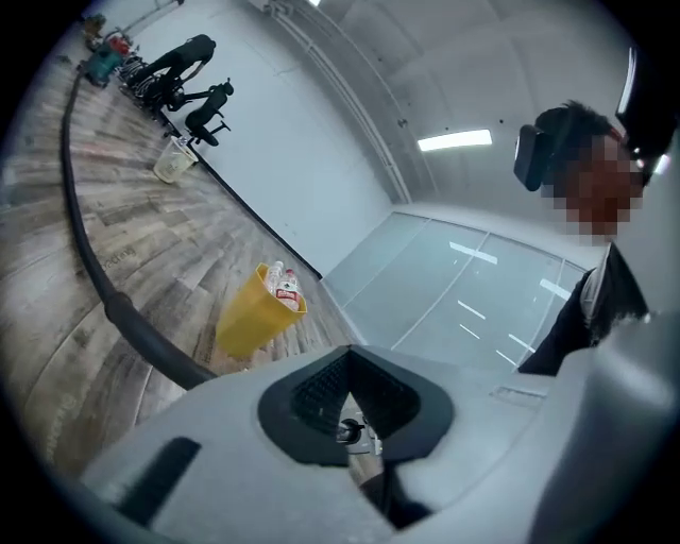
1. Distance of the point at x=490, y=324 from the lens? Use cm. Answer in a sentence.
Seen from the camera, the point at x=490, y=324 lies at a depth of 133.7 centimeters.
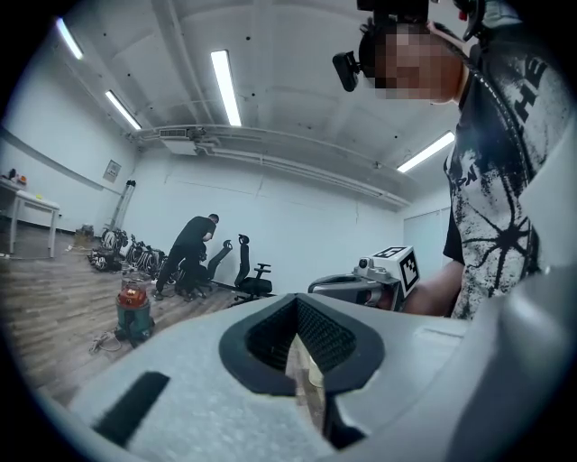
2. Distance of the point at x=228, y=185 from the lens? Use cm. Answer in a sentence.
Seen from the camera, the point at x=228, y=185 lies at a depth of 293.3 centimeters.
